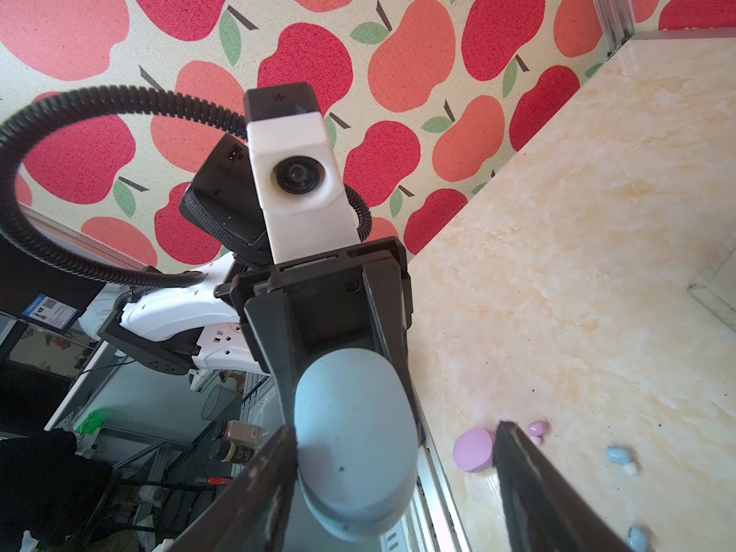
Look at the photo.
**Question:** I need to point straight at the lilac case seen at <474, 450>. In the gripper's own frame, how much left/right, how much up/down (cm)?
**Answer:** 10.1 centimetres right, 28.6 centimetres down

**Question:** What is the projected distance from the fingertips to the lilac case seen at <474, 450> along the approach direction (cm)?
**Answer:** about 19.4 centimetres

